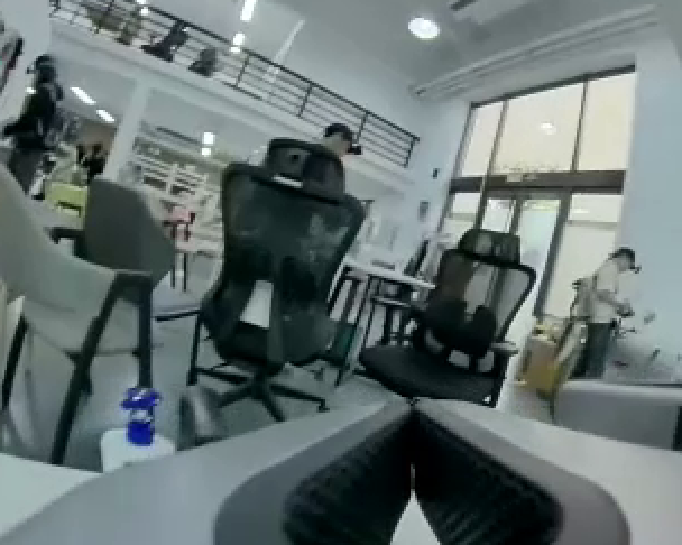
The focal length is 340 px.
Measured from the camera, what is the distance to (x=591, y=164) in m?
3.448

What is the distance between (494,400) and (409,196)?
5.420 metres

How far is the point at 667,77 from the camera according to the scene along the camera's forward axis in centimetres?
232.7

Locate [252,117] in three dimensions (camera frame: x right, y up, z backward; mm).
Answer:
(-1513, 2479, -5203)

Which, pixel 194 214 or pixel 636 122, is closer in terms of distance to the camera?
pixel 636 122

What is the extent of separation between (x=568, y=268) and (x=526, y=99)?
2.996 metres

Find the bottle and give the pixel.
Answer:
(140, 420)

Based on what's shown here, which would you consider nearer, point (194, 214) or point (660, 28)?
point (660, 28)

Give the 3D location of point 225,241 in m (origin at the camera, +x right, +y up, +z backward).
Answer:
(-0.415, 0.107, -1.212)

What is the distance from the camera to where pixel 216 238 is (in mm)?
5953

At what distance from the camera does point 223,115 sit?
5112mm

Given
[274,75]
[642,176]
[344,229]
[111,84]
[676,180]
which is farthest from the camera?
[274,75]

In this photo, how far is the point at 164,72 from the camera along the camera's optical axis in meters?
4.631

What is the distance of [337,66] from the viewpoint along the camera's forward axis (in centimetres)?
578.1

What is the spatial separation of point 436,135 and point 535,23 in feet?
8.822

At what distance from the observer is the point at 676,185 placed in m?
2.275

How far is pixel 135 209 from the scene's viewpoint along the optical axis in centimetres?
102.6

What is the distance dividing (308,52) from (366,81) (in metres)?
1.255
